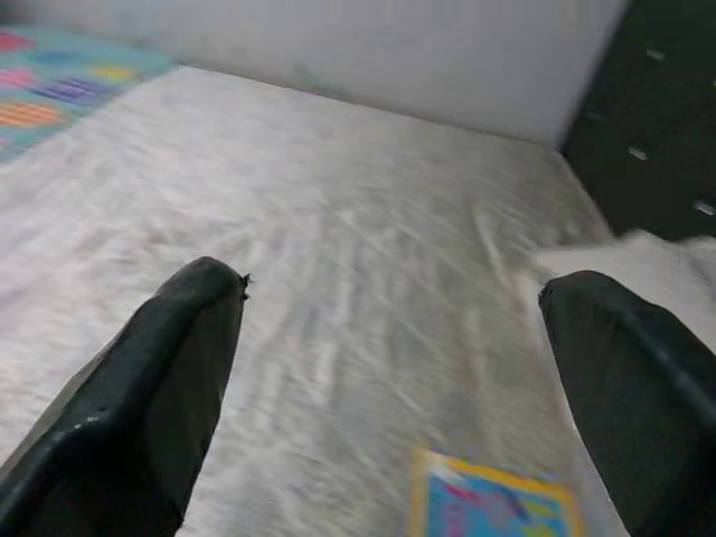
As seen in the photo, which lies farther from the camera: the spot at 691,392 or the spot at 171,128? spot at 171,128
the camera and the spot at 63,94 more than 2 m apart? no
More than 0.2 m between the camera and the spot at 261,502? yes
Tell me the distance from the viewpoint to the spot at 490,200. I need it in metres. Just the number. 1.055
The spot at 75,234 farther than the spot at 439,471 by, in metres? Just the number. 0.201
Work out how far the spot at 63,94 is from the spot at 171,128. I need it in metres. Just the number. 0.291
